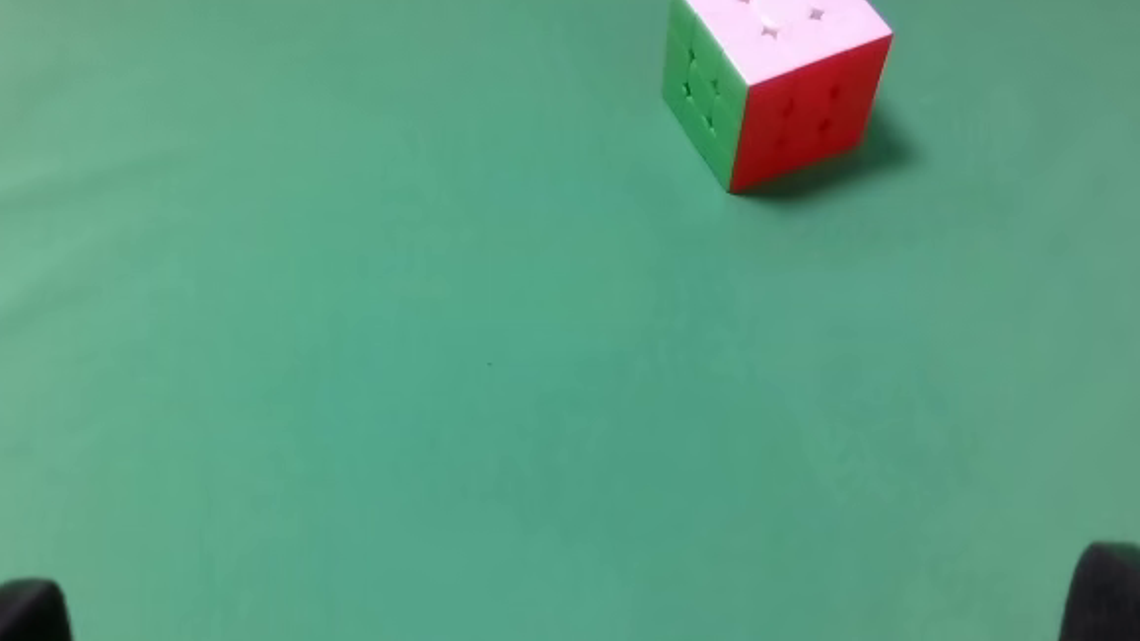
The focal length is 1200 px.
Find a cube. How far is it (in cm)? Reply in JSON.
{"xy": [778, 50], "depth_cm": 39.6}
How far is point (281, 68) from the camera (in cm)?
47.4
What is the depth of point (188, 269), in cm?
42.3
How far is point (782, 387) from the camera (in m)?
0.39
